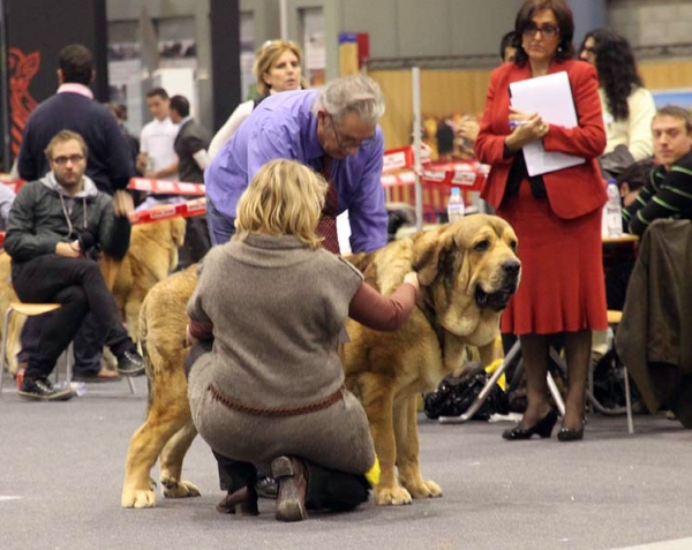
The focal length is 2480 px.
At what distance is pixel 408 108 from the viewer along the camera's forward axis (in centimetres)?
3007

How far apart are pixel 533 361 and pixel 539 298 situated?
1.04 ft

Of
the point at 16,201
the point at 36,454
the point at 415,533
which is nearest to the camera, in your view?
the point at 415,533

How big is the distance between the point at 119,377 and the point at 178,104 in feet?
21.5

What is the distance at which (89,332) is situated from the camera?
1610 centimetres

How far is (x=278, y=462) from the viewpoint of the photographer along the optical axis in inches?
317

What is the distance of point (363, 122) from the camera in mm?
8266

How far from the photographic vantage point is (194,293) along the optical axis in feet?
26.8

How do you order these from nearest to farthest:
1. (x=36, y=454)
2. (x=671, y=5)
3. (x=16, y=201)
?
1. (x=36, y=454)
2. (x=16, y=201)
3. (x=671, y=5)

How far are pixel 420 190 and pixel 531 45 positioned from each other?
305 cm

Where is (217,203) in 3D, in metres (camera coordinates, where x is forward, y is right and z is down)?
(9.08, -0.47, -0.26)

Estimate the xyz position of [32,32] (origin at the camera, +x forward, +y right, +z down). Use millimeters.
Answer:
(26338, -3331, -2576)

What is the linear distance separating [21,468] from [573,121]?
2.98m

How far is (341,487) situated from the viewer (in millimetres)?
8369

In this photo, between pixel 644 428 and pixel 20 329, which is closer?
pixel 644 428

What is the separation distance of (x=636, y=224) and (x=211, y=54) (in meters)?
16.4

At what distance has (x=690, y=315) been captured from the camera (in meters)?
11.5

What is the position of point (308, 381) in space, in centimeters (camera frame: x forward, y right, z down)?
(805, -12, 34)

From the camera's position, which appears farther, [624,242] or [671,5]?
[671,5]

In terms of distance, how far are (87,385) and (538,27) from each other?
5.60m

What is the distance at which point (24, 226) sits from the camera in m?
14.5

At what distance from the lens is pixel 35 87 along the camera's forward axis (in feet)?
86.2

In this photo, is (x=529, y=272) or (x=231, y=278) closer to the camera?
(x=231, y=278)
